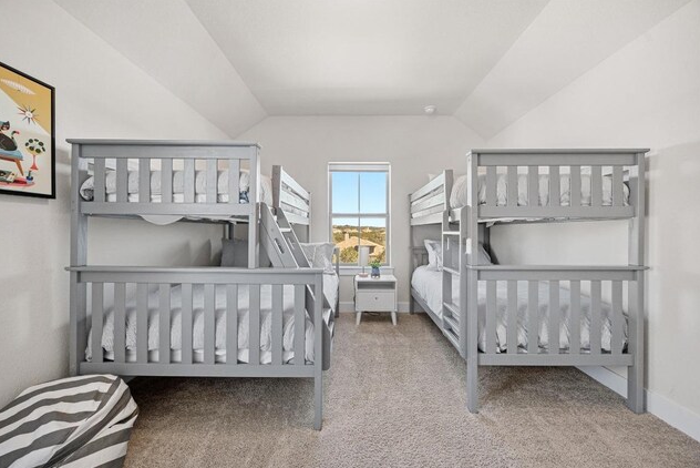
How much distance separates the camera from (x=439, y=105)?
3.93 meters

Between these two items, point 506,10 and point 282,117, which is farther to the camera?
point 282,117

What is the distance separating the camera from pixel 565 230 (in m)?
2.79

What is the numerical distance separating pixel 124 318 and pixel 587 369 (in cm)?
308

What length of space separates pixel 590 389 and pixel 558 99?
7.45 feet

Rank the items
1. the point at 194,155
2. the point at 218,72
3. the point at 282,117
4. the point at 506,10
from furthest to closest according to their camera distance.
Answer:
1. the point at 282,117
2. the point at 218,72
3. the point at 506,10
4. the point at 194,155

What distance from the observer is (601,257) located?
2.37 m

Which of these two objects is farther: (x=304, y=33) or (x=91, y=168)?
(x=304, y=33)

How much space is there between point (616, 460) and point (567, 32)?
2.49 meters

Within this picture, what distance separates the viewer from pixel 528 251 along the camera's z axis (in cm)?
338

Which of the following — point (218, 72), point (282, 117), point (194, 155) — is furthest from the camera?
point (282, 117)

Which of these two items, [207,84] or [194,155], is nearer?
[194,155]

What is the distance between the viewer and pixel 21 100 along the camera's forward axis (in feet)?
5.33

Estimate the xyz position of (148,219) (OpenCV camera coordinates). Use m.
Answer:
(-1.18, -0.09, 1.95)

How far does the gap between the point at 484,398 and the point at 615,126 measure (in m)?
1.99

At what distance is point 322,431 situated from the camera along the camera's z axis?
5.69 ft

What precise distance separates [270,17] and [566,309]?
274 centimetres

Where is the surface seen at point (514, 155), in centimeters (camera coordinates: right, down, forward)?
(97, -46, 195)

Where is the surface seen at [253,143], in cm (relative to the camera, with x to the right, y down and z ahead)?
(-52, -48, 178)

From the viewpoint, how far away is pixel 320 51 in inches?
108

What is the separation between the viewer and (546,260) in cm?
305

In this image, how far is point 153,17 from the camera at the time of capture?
2.13 m

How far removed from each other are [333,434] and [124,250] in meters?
1.87
